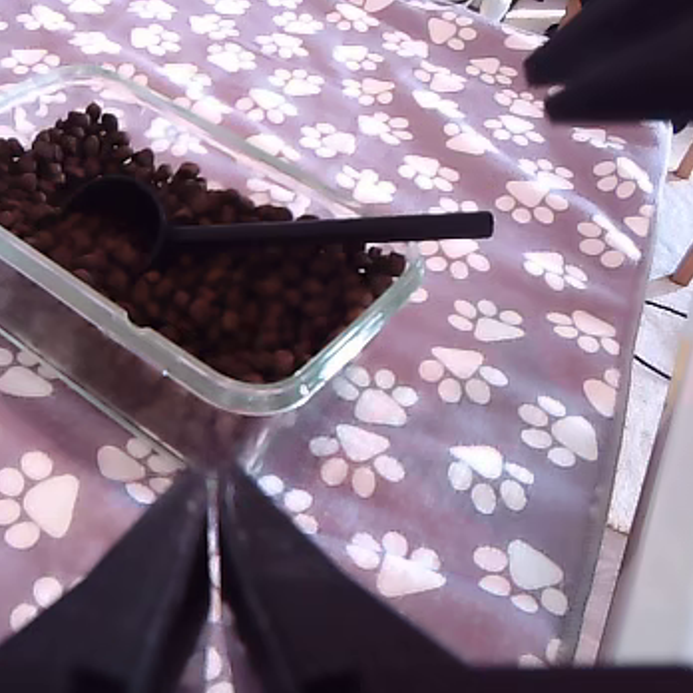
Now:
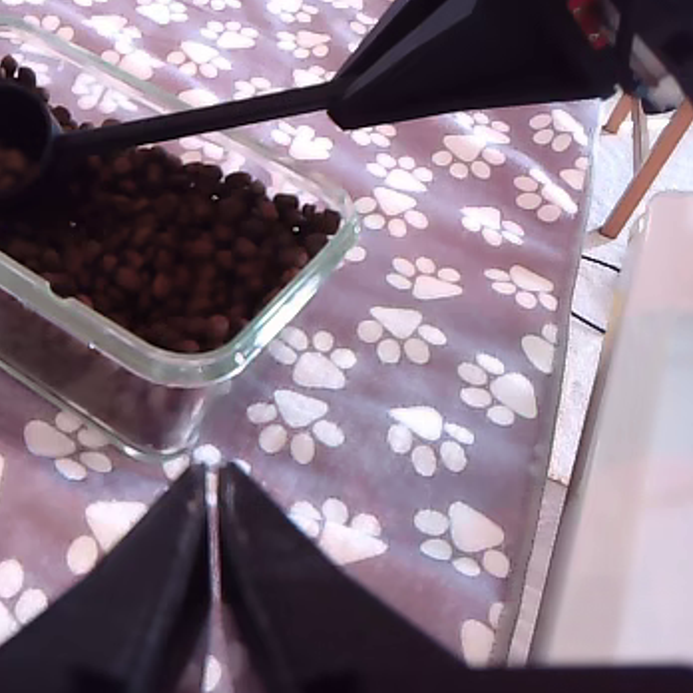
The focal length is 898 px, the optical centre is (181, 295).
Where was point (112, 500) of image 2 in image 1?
hidden
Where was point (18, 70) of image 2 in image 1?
[102, 116]
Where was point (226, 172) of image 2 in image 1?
[295, 214]
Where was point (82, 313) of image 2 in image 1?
[157, 342]
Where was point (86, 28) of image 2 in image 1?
[160, 76]
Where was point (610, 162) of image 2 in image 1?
[681, 208]
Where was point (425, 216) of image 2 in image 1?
[487, 259]
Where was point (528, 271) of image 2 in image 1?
[591, 316]
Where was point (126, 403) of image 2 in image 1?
[194, 430]
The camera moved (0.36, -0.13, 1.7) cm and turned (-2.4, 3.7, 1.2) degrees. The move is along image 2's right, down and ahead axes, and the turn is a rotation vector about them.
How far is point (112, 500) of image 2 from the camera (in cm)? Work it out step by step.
Same point in image 1: hidden, so can't triangulate
Depth ≈ 28.6 cm
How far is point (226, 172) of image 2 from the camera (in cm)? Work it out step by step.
Same point in image 1: (295, 214)
Lens distortion: small
With the camera's turn undone = (295, 214) rotated by (2.4, -3.7, -1.2) degrees = (235, 175)
Disparity in x = 235 - 226 = 9 px, too small to triangulate
Depth ≈ 34.8 cm
